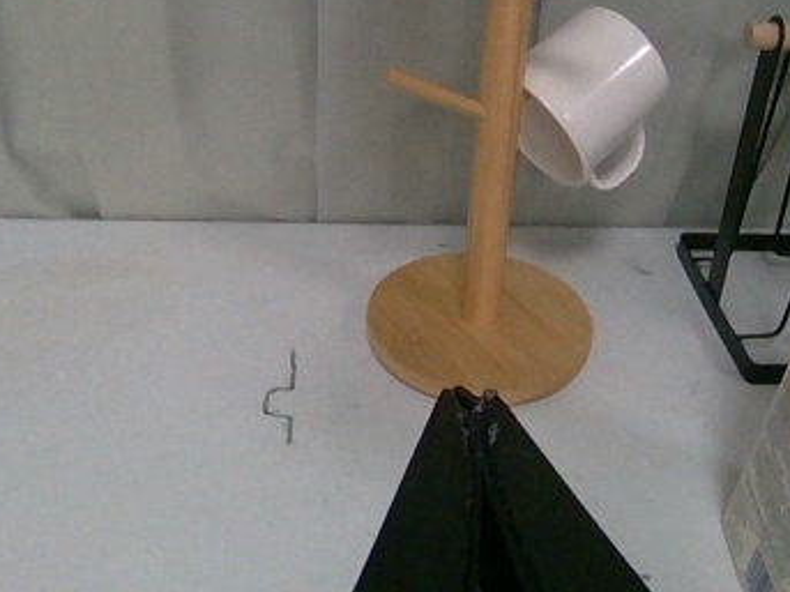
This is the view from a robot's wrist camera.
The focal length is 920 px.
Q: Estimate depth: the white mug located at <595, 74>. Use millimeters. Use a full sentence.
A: From the viewpoint of this photo, the white mug located at <595, 74> is 444 mm away.
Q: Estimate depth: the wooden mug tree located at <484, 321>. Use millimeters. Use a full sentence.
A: From the viewpoint of this photo, the wooden mug tree located at <484, 321> is 504 mm away.
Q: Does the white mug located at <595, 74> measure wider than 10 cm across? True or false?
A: false
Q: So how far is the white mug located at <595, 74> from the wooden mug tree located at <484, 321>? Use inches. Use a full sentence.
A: A straight line from the white mug located at <595, 74> to the wooden mug tree located at <484, 321> would be 5.8 in long.
